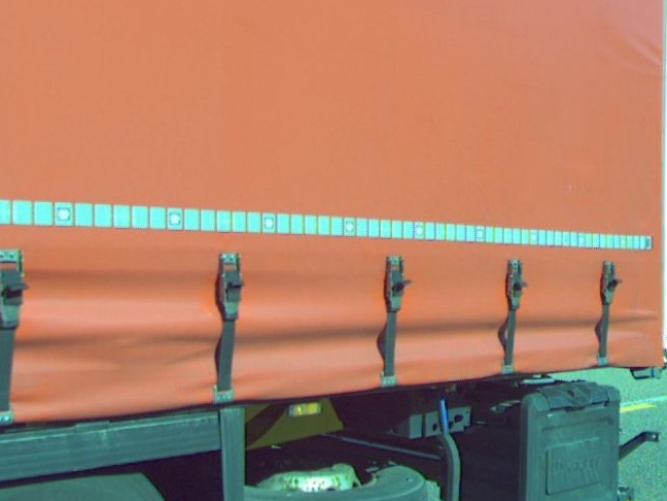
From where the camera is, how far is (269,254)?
10.9ft

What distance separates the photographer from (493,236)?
3568 millimetres

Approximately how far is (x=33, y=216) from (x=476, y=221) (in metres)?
1.56

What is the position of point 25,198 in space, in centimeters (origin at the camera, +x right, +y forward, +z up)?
(-70, 225, 11)

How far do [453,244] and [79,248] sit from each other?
1.47 m

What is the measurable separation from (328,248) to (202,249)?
0.52m

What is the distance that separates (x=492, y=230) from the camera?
342 centimetres

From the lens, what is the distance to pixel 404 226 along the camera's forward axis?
3.11 metres

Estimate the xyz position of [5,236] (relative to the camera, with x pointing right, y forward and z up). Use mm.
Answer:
(-849, 2568, 34)

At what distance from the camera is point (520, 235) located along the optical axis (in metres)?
3.60

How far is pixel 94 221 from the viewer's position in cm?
238

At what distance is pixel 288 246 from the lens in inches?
134

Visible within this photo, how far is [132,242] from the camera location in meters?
2.94

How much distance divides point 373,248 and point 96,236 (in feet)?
3.81

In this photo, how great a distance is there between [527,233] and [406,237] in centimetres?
49

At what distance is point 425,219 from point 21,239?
4.01 feet

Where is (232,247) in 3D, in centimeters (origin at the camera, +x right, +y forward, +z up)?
(-33, 320, 1)

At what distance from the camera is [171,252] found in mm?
3064
